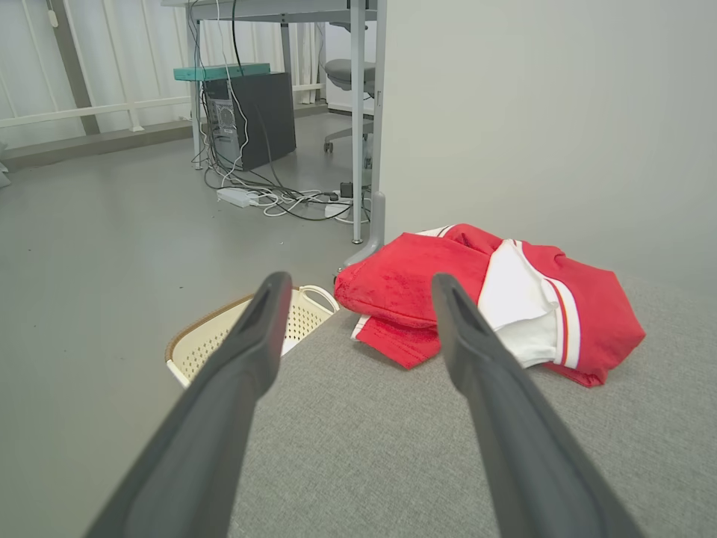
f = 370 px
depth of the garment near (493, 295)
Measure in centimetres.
Its depth is about 30.1 cm.
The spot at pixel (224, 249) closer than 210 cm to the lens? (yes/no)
yes
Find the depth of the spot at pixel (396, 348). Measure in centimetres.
The camera is 31.6 cm from the spot at pixel (396, 348).
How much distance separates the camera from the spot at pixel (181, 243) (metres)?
1.277 m from the camera.
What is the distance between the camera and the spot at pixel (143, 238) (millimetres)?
It's roughly 1319 mm from the lens.
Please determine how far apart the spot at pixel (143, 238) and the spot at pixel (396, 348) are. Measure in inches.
Around 50.9 in, point to point.
